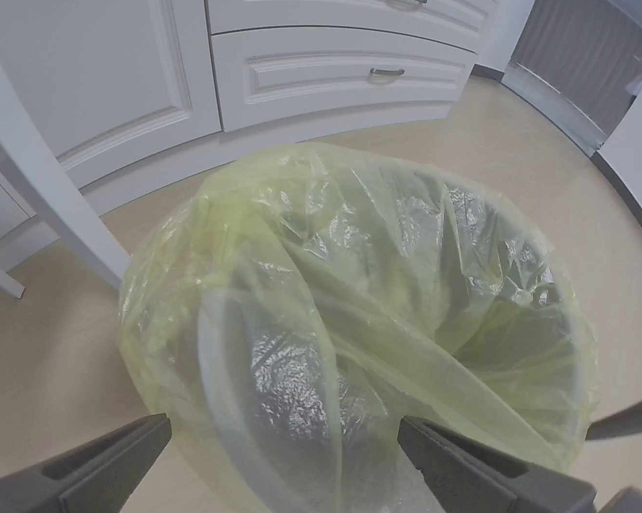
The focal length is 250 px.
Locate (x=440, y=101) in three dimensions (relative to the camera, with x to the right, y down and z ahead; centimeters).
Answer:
(39.8, -51.4, 74.9)

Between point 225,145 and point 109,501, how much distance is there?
55.3 cm

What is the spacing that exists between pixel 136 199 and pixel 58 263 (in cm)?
20.5

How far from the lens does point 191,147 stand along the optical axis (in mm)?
434

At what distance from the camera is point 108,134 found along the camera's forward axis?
0.308 m

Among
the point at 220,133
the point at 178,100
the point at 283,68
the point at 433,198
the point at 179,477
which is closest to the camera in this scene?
the point at 433,198

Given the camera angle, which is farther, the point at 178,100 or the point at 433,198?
the point at 178,100

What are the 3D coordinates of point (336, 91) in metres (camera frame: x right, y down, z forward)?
(0.043, -0.368, 0.522)

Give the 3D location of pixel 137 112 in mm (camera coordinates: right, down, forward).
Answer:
(-280, -245, 316)

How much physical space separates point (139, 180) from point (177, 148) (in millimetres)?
98

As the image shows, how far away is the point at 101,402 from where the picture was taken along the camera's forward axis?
22.5 centimetres

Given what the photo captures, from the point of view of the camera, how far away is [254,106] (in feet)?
1.455

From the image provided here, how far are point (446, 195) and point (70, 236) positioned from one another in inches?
10.58

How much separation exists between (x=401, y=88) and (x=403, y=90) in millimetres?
14

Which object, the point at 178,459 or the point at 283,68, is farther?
the point at 283,68

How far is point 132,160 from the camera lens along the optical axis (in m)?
0.365

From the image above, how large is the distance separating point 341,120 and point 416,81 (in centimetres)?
25.7

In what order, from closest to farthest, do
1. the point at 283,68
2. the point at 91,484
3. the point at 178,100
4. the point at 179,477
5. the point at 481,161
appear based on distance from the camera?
the point at 91,484
the point at 179,477
the point at 178,100
the point at 283,68
the point at 481,161

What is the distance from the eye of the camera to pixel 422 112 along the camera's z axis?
748 millimetres

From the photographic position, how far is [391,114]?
27.00 inches

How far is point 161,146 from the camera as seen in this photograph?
0.386 m

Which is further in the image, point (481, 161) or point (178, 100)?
point (481, 161)

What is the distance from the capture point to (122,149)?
0.340m
